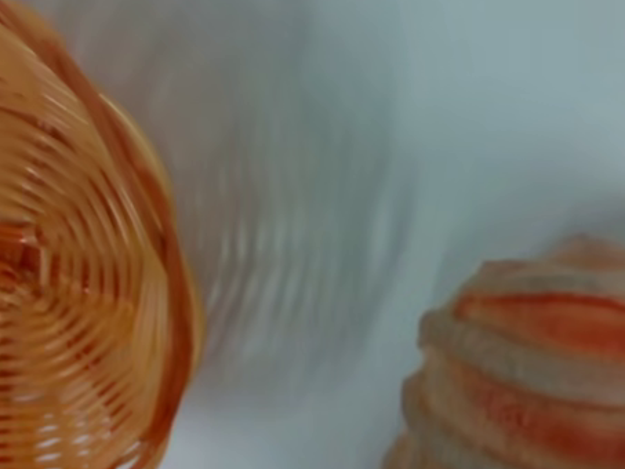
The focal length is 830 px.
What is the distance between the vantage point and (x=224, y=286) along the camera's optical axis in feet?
0.666

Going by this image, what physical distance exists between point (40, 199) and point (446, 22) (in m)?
0.103

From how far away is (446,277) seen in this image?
0.622 ft

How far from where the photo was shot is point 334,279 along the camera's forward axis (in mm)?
196

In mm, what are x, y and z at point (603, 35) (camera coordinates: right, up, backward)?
(61, 42, -176)

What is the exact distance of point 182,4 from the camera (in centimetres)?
19.8

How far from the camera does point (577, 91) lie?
0.179 meters

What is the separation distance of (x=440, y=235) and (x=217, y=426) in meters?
0.073

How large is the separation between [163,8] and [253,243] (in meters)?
0.060

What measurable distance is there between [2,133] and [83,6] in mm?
36

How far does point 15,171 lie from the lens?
0.661 ft

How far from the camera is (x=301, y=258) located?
7.78 inches

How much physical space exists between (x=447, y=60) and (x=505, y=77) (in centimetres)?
1.3

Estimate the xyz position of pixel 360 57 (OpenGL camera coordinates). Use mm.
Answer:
(11, 40, -189)

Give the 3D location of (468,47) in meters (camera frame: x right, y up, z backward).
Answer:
(0.034, 0.041, -0.183)

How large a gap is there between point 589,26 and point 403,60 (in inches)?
1.56

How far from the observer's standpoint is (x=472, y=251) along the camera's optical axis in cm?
18.8

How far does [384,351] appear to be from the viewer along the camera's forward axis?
19.5 centimetres
